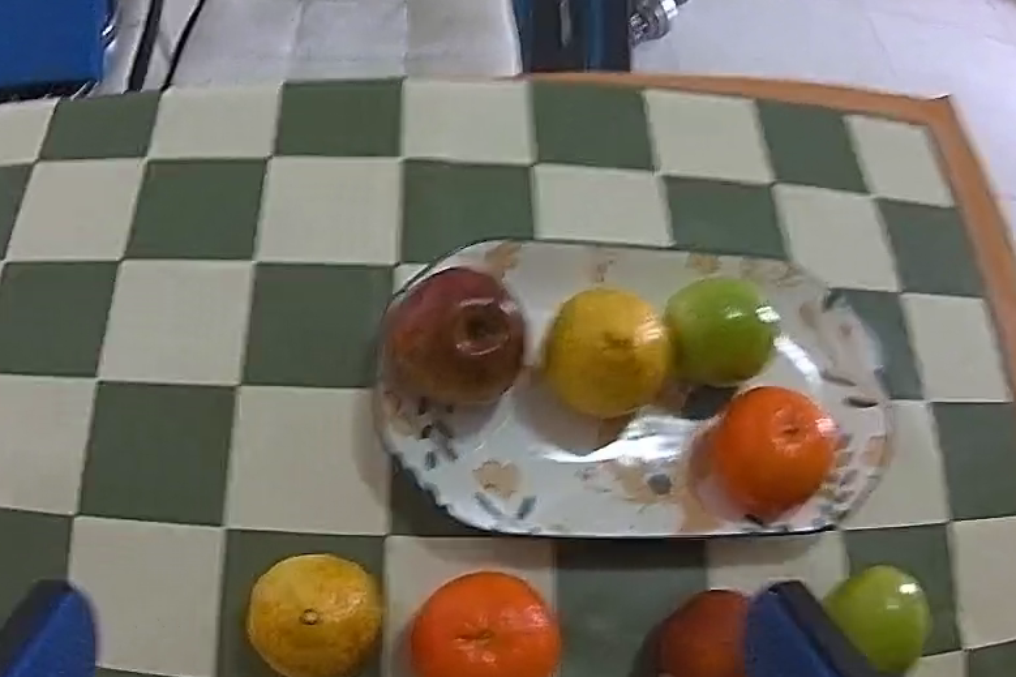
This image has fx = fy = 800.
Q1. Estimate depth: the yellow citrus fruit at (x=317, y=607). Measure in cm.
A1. 31.0 cm, roughly.

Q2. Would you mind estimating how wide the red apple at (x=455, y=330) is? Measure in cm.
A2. The red apple at (x=455, y=330): about 6.4 cm.

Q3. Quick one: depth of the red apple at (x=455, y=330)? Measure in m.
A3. 0.349 m, roughly.

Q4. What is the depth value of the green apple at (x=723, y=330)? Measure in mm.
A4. Maybe 365 mm.

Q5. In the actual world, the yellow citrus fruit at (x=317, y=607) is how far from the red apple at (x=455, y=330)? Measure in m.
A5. Estimated: 0.132 m.

